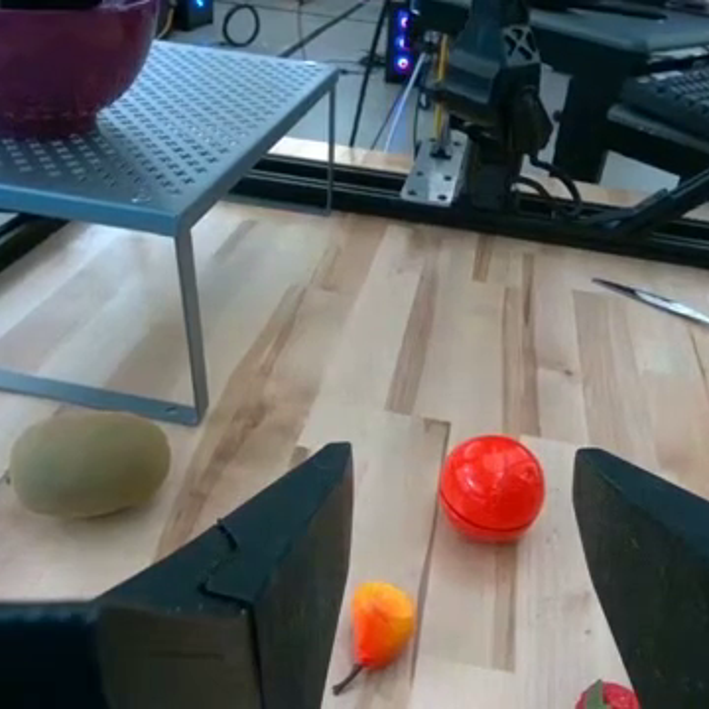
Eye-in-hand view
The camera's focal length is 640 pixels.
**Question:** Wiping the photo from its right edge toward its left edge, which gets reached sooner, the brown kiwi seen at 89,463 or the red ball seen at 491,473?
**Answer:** the red ball

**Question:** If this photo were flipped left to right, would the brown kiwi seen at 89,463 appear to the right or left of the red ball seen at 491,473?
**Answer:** right

